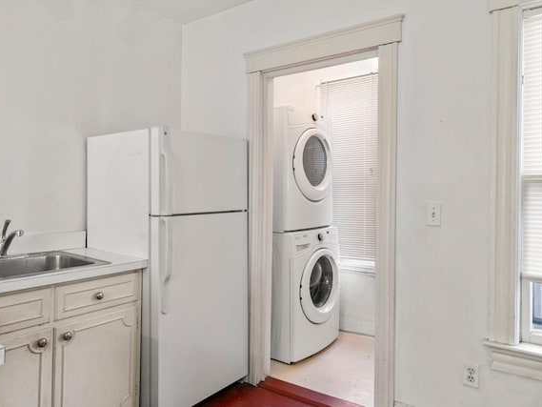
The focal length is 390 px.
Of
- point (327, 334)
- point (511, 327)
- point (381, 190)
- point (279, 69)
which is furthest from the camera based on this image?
point (327, 334)

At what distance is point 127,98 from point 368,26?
5.36 feet

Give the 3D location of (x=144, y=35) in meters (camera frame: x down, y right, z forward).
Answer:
(-1.19, -0.90, 2.81)

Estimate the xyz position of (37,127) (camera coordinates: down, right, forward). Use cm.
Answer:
(-43, -132, 227)

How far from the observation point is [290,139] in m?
2.90

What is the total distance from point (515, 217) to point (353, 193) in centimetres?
190

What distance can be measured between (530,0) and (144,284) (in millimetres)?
2296

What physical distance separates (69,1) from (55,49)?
314 millimetres

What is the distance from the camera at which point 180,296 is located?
2.14 m

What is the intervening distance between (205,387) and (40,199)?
1.43m

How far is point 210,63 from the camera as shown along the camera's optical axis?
114 inches

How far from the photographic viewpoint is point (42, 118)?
2285 mm

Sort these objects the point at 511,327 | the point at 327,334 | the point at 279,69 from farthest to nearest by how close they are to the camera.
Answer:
the point at 327,334, the point at 279,69, the point at 511,327

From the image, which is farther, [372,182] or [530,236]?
[372,182]

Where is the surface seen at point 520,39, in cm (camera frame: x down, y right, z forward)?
(-74, 113, 175)

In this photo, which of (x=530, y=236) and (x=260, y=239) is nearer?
(x=530, y=236)

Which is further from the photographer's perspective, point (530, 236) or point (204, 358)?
point (204, 358)

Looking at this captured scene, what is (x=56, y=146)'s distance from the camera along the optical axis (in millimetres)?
2343

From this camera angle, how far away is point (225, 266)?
7.91 ft

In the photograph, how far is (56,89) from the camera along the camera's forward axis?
2348 mm

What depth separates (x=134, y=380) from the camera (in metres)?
2.09

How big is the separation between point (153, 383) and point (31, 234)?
42.0 inches

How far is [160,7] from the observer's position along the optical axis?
2771mm
